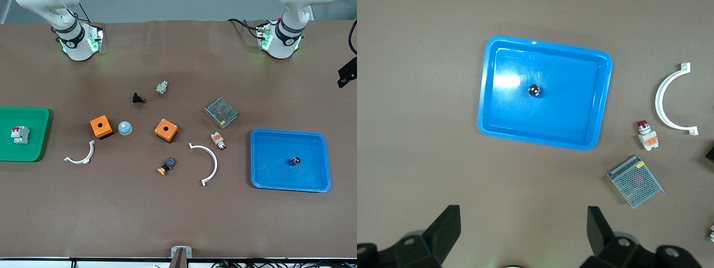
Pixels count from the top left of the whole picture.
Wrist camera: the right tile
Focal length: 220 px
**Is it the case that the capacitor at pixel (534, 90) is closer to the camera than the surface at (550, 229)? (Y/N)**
Y

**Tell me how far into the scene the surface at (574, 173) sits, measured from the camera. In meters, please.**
0.635 meters

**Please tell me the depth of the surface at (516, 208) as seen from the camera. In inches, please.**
25.8 inches

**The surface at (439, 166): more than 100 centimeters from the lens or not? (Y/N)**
N

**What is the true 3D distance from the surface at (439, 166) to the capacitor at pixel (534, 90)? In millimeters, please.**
360 millimeters

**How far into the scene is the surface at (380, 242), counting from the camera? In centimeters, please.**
68.2 centimeters

